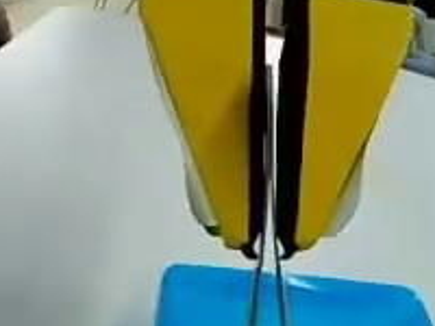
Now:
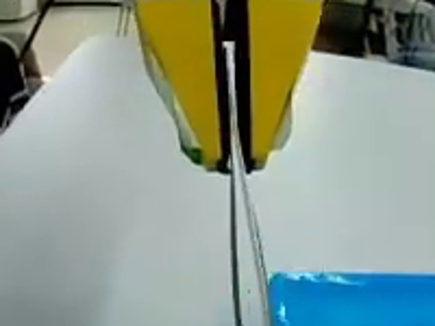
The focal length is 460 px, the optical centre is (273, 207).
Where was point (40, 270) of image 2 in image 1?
out of view
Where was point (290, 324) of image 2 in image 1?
[191, 324]
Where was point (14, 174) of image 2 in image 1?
out of view
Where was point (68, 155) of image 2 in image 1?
[6, 123]
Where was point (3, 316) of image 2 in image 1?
out of view
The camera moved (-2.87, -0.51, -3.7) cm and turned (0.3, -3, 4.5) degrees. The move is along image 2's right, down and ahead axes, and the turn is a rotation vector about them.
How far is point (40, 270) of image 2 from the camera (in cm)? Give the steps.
In image 1: out of view, so can't triangulate
Estimated depth ≈ 27.8 cm
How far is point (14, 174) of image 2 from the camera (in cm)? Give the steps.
In image 1: out of view, so can't triangulate
Estimated depth ≈ 36.1 cm
